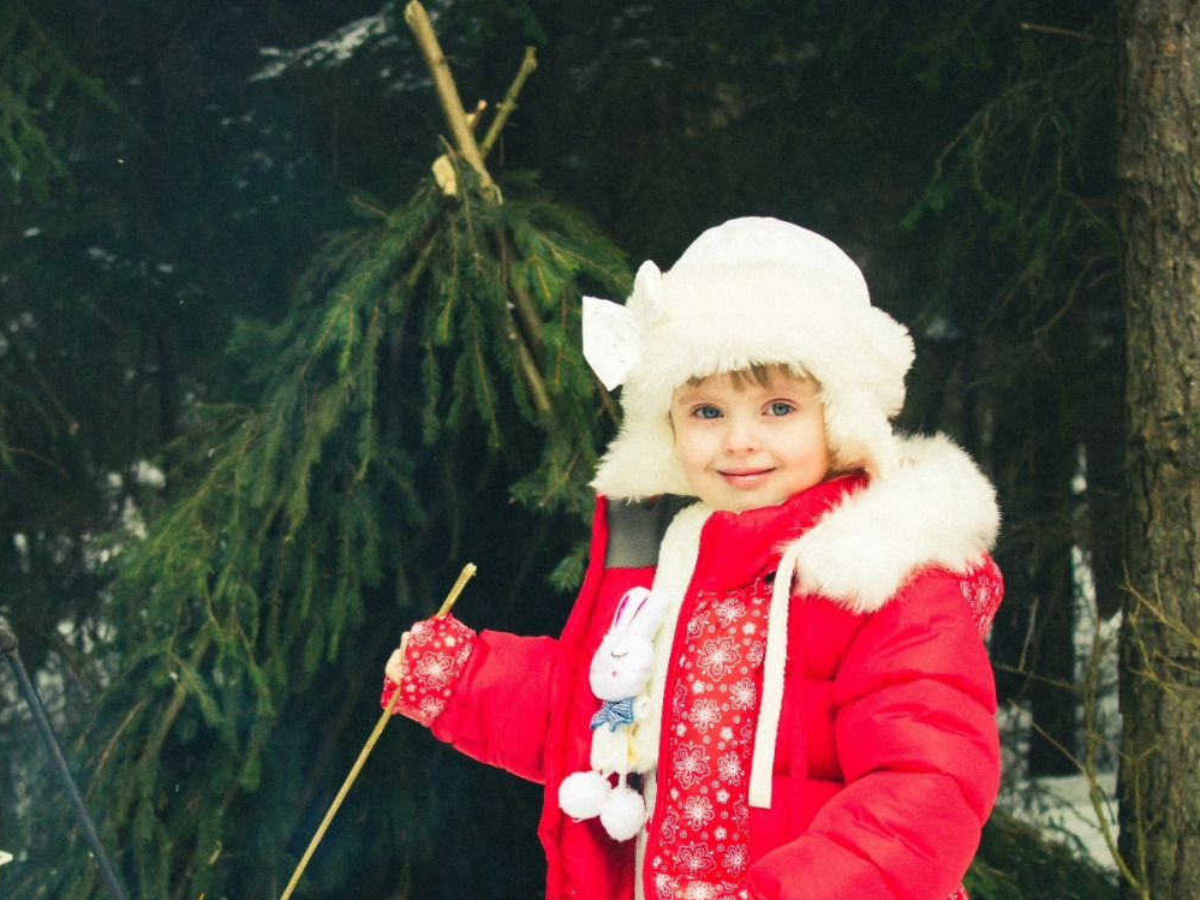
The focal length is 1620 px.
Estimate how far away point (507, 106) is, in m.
3.822
